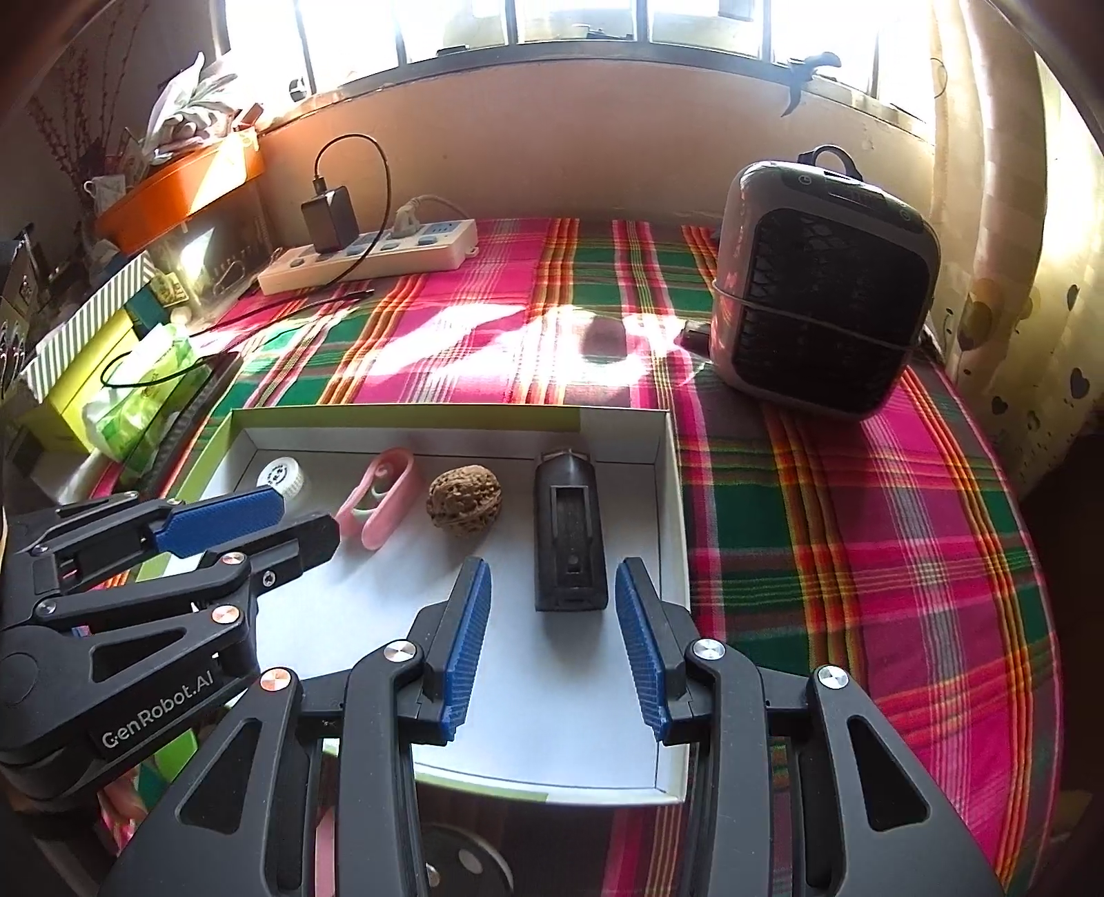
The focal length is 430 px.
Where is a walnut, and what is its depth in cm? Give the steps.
Position in the image: (466, 496)
Edge pixels: (425, 505), (501, 495)
Apparent span = √((501 - 425)² + (505 - 495)²) = 77 px
Real span ≈ 3.1 cm
Distance from the camera = focal length · real span / apparent span = 430 · 3.1 / 77 = 17.3 cm
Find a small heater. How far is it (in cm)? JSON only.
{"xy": [826, 265], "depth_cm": 14.8}
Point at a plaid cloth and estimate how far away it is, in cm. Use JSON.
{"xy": [871, 546], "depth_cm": 16.1}
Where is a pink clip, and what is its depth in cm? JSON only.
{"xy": [392, 481], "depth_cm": 18.7}
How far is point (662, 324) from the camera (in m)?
0.277
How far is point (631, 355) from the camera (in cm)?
25.4
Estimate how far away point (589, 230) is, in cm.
39.8
